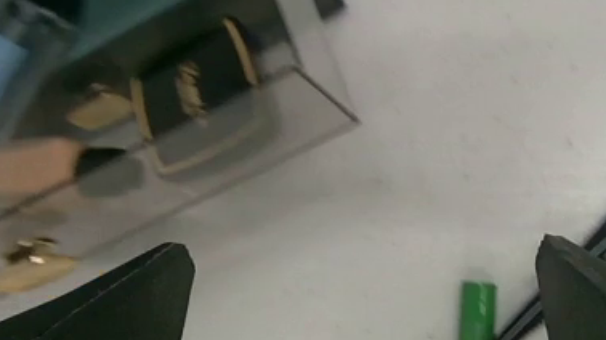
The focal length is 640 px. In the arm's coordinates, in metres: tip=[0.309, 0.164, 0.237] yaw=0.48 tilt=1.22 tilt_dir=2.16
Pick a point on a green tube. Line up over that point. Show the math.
Green tube: at (475, 294)
Where the gripper would land: (493, 324)
Offset right in the picture ≈ -0.008 m
Offset up in the picture ≈ 0.015 m
Picture right, in the arm's axes = (cos(yaw), sin(yaw)) = (cos(0.48), sin(0.48)) = (0.887, 0.462)
Picture up, in the arm's axes = (-sin(yaw), cos(yaw)) = (-0.462, 0.887)
Move = offset right × picture right + offset up × picture up = -0.008 × (0.887, 0.462) + 0.015 × (-0.462, 0.887) = (-0.014, 0.010) m
New position = tip + move = (0.309, 0.164) + (-0.014, 0.010) = (0.295, 0.174) m
Distance to move = √((-0.014)² + 0.010²) = 0.017 m
Lined up already (within 0.02 m)? 0.017 < 0.02, so yes
